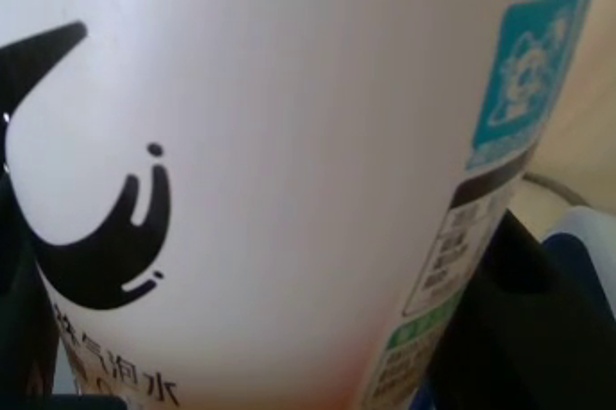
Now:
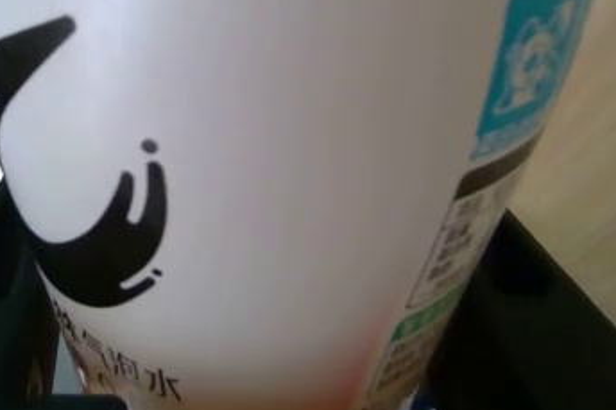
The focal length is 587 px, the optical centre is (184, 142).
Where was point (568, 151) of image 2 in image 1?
[609, 105]
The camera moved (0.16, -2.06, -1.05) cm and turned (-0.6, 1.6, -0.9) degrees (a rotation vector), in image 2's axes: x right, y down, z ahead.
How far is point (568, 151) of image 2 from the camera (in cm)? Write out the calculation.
In image 1: (609, 105)
Lens distortion: too large to triangulate
Depth by eye ≈ 27.3 cm
